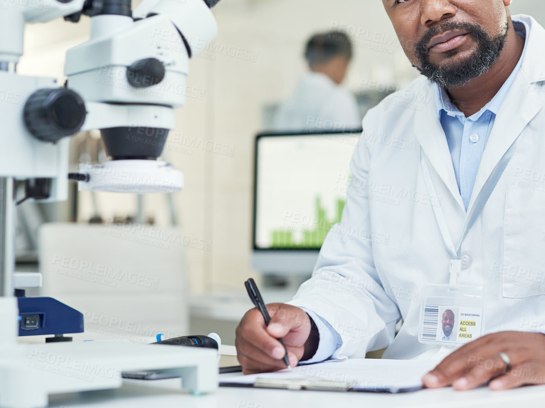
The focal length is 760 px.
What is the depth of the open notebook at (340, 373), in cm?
89.0
